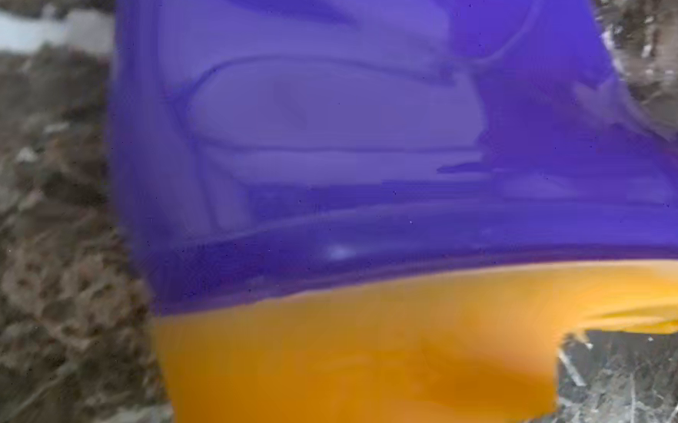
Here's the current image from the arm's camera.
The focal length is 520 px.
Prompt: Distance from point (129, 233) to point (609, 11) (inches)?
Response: ~7.4 in

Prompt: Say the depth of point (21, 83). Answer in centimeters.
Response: ~11.0 cm

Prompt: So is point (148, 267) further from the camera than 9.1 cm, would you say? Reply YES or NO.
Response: YES

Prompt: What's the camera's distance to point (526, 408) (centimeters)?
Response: ~9.6 cm

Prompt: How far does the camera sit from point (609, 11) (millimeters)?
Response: ~193 mm

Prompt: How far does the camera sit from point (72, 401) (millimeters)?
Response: ~119 mm

